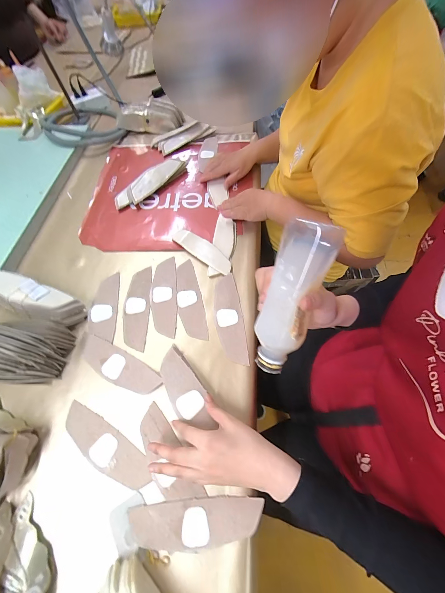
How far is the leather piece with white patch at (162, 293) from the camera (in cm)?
48.2
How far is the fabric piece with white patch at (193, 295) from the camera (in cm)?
47.8
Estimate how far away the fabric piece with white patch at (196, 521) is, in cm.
32.0
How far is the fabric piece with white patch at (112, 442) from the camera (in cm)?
36.2
